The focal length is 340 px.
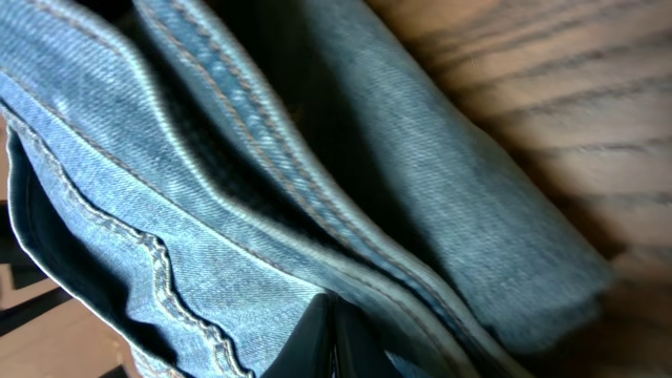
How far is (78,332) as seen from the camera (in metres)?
0.779

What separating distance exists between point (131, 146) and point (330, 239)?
0.066 meters

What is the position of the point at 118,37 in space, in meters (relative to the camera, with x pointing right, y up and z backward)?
(-0.056, 0.039, -0.087)

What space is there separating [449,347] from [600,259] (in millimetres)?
37

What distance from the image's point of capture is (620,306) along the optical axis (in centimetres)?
6.6

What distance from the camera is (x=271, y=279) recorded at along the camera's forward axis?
0.343 ft

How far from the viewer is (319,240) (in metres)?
0.088

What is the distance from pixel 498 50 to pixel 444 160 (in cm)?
2.6

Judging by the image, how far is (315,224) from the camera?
0.087 m

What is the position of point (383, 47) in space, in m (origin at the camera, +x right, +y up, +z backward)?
(0.011, 0.031, -0.076)

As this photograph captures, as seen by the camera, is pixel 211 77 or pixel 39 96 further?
pixel 39 96

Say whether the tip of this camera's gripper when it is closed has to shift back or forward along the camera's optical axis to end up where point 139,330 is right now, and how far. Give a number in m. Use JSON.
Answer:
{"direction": "forward", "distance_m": 0.067}

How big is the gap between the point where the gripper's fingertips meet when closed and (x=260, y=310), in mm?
31

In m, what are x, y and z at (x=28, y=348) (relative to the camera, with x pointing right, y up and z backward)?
(-0.651, -0.344, -0.724)

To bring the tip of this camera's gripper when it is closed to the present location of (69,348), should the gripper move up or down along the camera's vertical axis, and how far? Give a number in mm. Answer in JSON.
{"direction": "down", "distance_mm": 329}

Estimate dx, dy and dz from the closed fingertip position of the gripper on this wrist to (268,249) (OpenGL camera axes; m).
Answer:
(-0.018, 0.017, -0.002)

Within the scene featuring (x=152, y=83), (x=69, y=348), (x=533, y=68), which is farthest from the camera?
(x=69, y=348)

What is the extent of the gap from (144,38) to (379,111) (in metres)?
0.064

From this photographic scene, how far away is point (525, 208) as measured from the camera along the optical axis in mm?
68

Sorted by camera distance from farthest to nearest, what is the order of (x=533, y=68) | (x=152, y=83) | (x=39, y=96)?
(x=39, y=96) → (x=152, y=83) → (x=533, y=68)

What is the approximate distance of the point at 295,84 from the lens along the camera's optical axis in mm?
91

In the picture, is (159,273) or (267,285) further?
(159,273)

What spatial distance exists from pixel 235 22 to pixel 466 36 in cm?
6.1

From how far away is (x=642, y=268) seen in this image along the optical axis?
0.063 m

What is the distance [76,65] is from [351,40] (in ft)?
0.260

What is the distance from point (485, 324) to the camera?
77 mm
